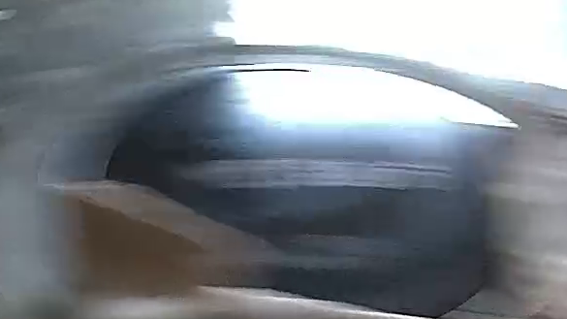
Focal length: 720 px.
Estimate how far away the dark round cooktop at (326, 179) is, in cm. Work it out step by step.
True size: about 17.7 cm
Edges: (117, 141), (485, 209)
Size in pixels = sqrt((485 - 117)^2 + (209 - 141)^2) = 374 px
Distance from the camera = focal length * true size / size in pixels = 720 * 17.7 / 374 = 34.1 cm
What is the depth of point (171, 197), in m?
0.309
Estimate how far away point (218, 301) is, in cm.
24.2
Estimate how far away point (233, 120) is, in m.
0.362
